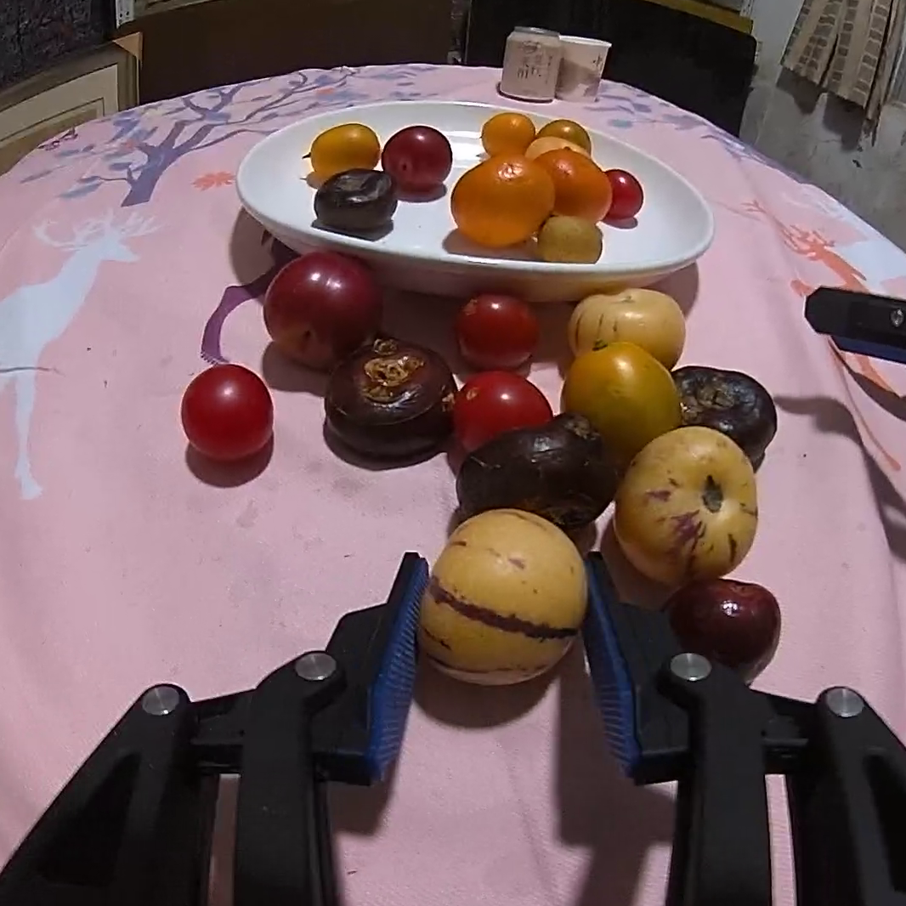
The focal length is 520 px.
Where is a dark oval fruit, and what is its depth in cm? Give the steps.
Pixel: (552, 468)
Endpoints: (459, 505), (609, 459)
Span in the image = √((609 − 459)² + (505 − 459)²) = 157 px
True span ≈ 3.8 cm
Depth = focal length × true span ÷ span in the image = 520 × 3.8 ÷ 157 = 12.6 cm
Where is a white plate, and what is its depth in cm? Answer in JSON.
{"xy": [421, 254], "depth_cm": 16.5}
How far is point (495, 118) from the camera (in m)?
0.30
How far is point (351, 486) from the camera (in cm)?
14.7
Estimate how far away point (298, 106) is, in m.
0.43
